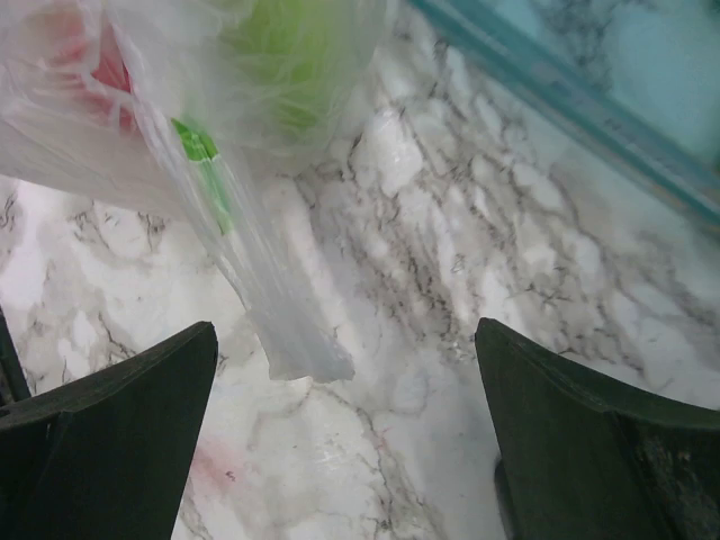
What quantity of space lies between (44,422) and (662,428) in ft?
0.30

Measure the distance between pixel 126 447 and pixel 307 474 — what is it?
191 mm

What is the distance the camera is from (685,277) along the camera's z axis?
9.50 inches

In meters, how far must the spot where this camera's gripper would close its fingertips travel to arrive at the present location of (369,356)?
0.11

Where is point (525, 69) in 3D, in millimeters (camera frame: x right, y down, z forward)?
(61, -76, 163)

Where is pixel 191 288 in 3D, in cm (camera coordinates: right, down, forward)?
(-10.2, 1.0, 26.2)

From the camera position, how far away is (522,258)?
24.8cm

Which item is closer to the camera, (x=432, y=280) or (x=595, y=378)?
(x=595, y=378)

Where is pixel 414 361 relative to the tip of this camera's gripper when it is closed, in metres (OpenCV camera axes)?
(0.036, 0.032, 0.106)

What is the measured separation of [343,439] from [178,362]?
16.5 centimetres

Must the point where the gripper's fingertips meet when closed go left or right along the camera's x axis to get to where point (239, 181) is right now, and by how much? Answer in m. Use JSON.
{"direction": "left", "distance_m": 0.041}

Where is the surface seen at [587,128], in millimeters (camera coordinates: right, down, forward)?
(85, -54, 165)

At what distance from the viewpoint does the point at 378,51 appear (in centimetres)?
24.8

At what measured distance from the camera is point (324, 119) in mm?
244

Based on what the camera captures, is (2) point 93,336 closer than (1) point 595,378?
No

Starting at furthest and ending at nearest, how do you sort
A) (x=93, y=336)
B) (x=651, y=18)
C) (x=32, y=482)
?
(x=93, y=336) → (x=651, y=18) → (x=32, y=482)

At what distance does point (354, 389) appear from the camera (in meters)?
0.26

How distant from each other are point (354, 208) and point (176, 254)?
110 millimetres

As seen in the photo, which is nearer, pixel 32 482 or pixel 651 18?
pixel 32 482

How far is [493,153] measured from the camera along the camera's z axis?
0.807 feet

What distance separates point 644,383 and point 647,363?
0.43 inches

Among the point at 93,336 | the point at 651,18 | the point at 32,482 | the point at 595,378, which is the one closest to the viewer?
the point at 32,482

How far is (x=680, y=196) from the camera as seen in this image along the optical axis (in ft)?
0.54

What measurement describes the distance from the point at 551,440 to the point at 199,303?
0.723 feet

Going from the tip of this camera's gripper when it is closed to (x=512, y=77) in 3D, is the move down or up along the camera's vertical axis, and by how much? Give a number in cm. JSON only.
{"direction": "up", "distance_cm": 9.4}

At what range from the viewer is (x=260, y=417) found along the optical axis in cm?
26.3

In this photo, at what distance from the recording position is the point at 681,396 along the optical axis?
24.5 centimetres
